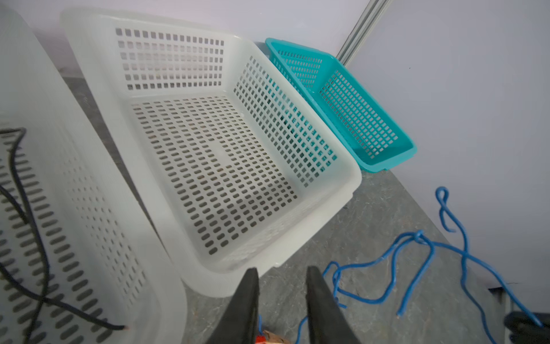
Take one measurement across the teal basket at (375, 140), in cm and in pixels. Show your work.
Physical size ≈ 35.4 cm
Edge pixels: (288, 42), (396, 165)
Size in pixels = √((396 − 288)² + (165 − 42)²) = 164 px
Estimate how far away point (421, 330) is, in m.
0.307
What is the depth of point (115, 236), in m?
0.149
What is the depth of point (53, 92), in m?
0.157
